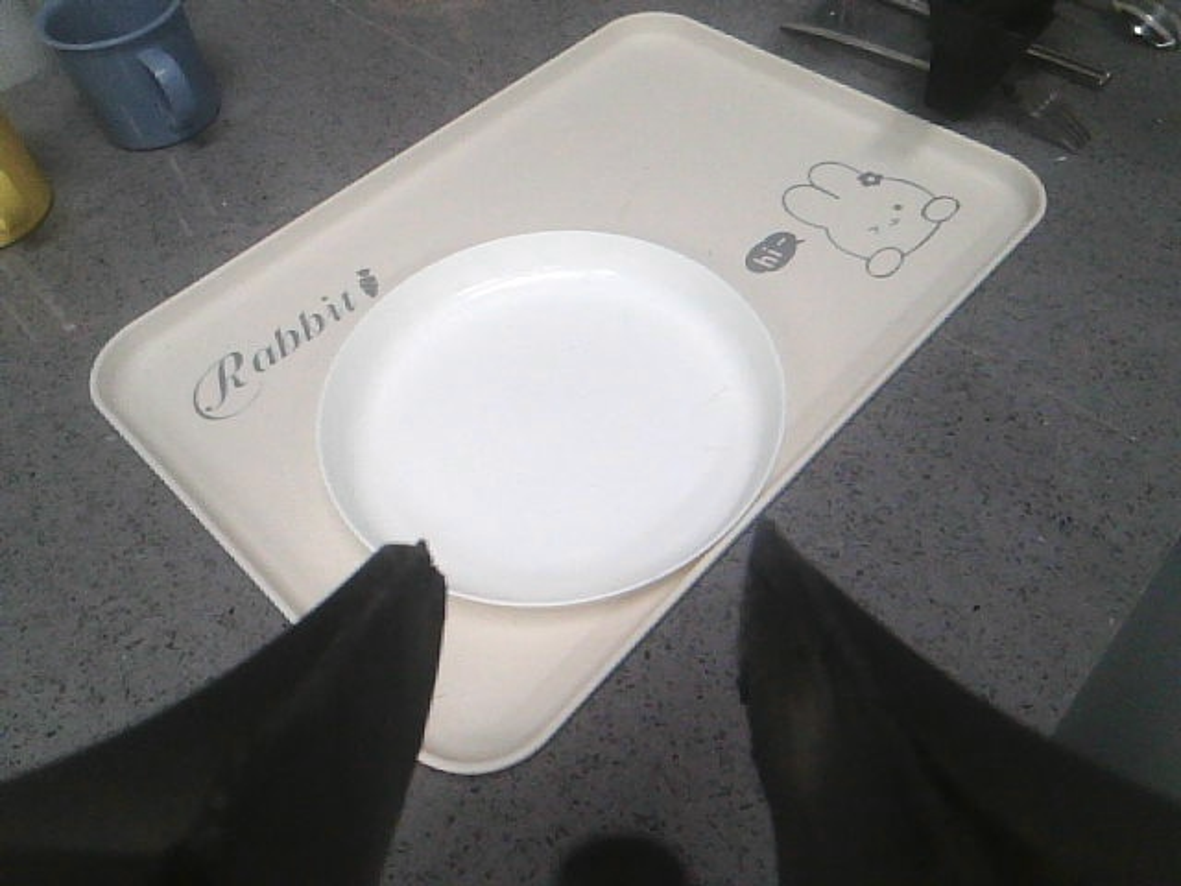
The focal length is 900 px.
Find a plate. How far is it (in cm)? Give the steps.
Location: (556, 407)
Edges: (320, 418), (785, 418)
Size in pixels = 785 - 320 = 465 px
Real size ≈ 18.2 cm
Distance from the camera = focal length · real size / size in pixels = 900 · 18.2 / 465 = 35.2 cm
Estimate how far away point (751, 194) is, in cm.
45.1
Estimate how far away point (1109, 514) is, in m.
0.34
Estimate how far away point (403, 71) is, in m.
0.54
